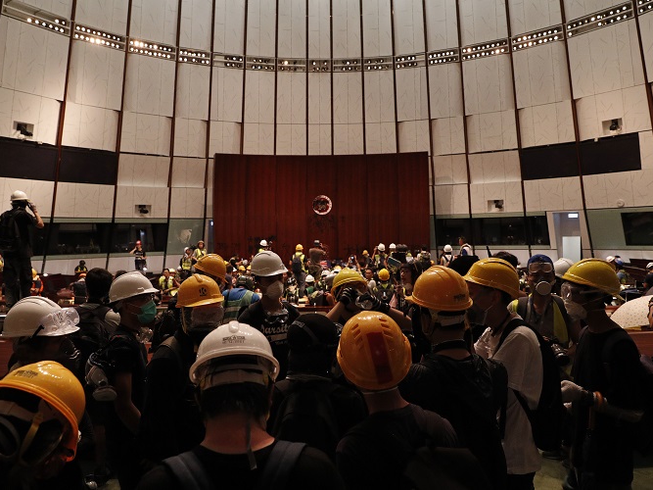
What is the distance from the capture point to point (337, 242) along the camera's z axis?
16471 mm

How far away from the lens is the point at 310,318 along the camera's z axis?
175cm

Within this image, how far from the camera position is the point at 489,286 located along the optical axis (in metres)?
2.22

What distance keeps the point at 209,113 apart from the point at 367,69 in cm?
687

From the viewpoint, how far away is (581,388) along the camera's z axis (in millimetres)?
2037

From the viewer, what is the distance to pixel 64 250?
519 inches

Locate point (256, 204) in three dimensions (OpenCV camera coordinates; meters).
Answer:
(-2.90, -1.68, 16.29)

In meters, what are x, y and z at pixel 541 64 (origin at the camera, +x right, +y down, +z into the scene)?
(7.97, -6.69, 14.86)

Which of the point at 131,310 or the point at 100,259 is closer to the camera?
the point at 131,310

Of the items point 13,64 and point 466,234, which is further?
point 466,234

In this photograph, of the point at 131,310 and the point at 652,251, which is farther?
the point at 652,251

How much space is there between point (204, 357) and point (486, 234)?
52.8 feet

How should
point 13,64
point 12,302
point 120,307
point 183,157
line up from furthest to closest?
point 183,157 > point 13,64 > point 12,302 > point 120,307

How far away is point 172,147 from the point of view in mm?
15327

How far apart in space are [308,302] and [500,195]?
37.6 feet

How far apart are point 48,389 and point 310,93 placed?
672 inches

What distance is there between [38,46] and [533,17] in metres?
17.3

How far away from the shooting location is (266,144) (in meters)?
16.6

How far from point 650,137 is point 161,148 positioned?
17.0m

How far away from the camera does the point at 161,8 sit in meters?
14.9

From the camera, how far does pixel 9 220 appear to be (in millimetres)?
5226

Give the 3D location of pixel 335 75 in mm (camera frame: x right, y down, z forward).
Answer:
(356, -7156, 16752)

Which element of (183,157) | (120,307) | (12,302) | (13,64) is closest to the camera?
(120,307)
